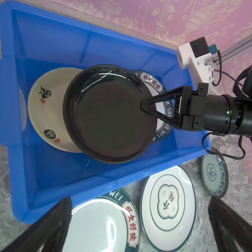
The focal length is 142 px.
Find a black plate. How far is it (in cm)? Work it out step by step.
Location: (108, 113)
Opposite edges: (97, 65), (120, 163)
Apparent size = √((120 − 97)² + (163 − 65)²) = 101 px
Physical size ≈ 15.2 cm
Distance from the camera = focal length × physical size ÷ apparent size = 142 × 15.2 ÷ 101 = 21.4 cm
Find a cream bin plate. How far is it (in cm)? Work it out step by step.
Location: (46, 109)
Opposite edges: (54, 69), (54, 147)
Apparent size = 147 − 69 = 78 px
Physical size ≈ 12.9 cm
Distance from the camera = focal length × physical size ÷ apparent size = 142 × 12.9 ÷ 78 = 23.5 cm
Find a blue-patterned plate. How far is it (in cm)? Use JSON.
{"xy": [214, 172], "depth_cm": 48.7}
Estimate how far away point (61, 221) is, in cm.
8.3
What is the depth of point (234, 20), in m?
0.503
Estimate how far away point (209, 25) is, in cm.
49.8
